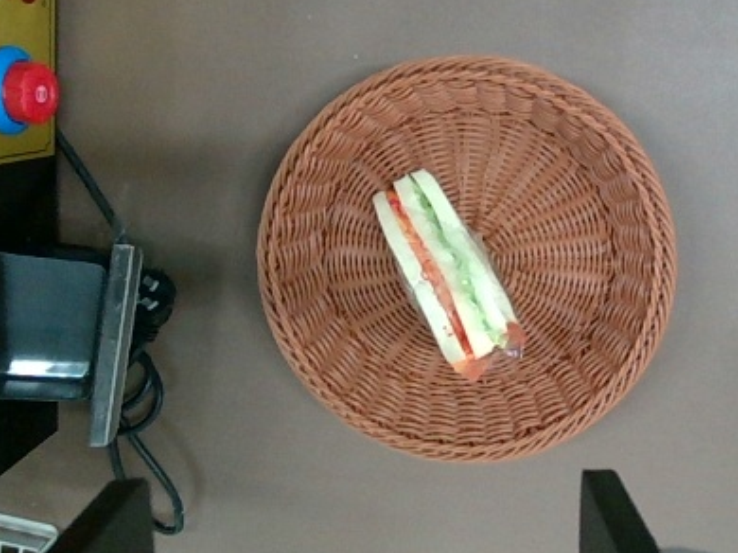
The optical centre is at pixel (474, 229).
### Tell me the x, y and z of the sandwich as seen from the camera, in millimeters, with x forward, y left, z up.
(481, 19, -25)

